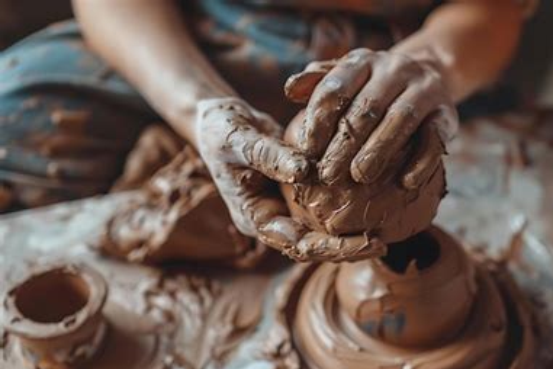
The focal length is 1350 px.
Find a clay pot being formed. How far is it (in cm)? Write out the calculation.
Location: (365, 202)
Edges: (282, 192), (436, 209)
Span in the image = sqrt((436 - 282)^2 + (209 - 192)^2) = 155 px
Real span: about 9.3 cm
Depth = focal length * real span / span in the image = 1350 * 9.3 / 155 = 81.0 cm
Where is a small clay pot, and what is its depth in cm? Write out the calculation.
Location: (410, 291)
Edges: (341, 307), (473, 276)
Span in the image = sqrt((473 - 341)^2 + (307 - 276)^2) = 136 px
Real span: about 9.0 cm
Depth = focal length * real span / span in the image = 1350 * 9.0 / 136 = 89.3 cm
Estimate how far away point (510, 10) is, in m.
1.083
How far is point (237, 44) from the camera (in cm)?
109.8
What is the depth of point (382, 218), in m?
0.817
